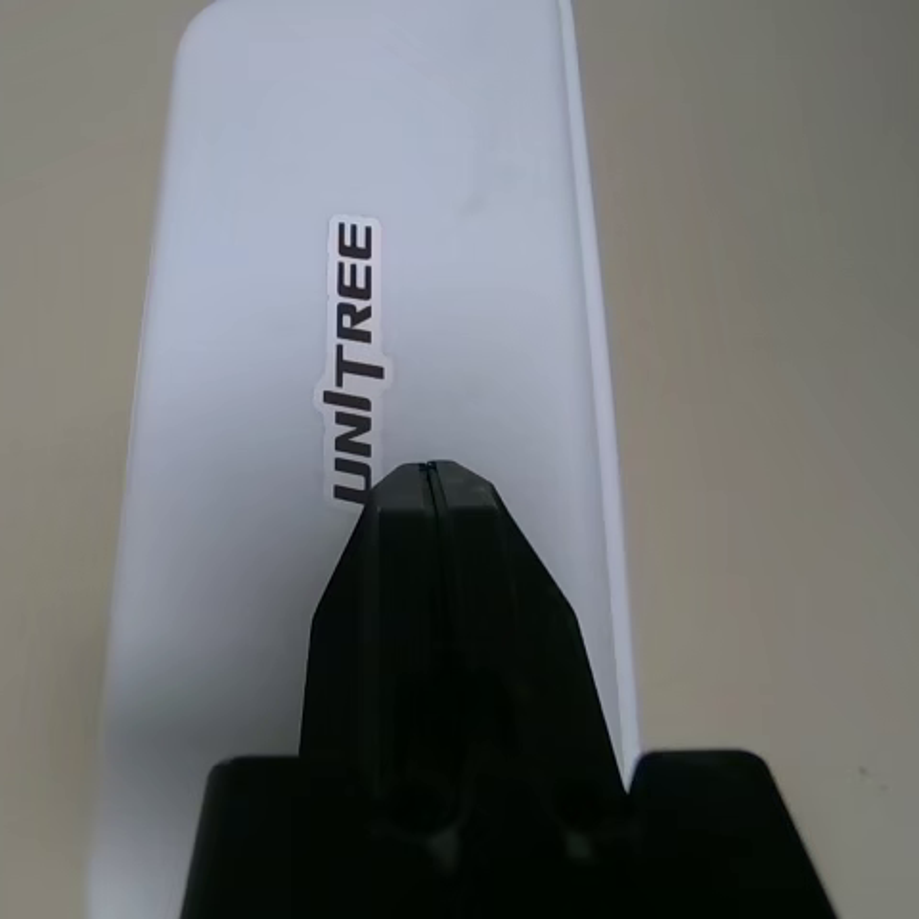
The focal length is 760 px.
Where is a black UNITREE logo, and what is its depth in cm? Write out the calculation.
Pixel: (357, 378)
Edge pixels: (328, 360), (389, 365)
Span in pixels = sqrt((389 - 328)^2 + (365 - 360)^2) = 61 px
Real span: about 1.1 cm
Distance from the camera = focal length * real span / span in pixels = 760 * 1.1 / 61 = 13.7 cm
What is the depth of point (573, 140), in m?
0.160
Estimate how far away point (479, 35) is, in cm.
16.6
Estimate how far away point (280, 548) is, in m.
0.123
